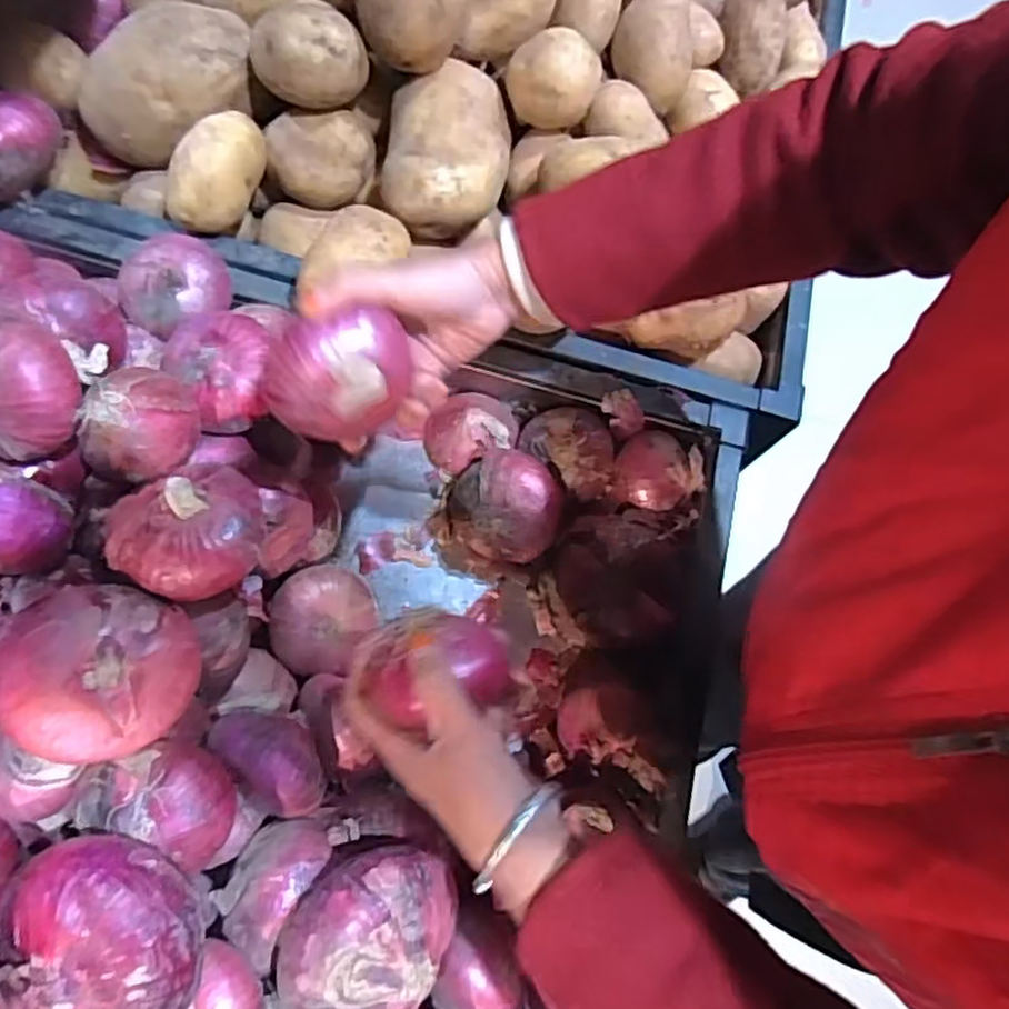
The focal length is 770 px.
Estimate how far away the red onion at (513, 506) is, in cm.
55.4
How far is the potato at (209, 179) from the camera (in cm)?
55.2
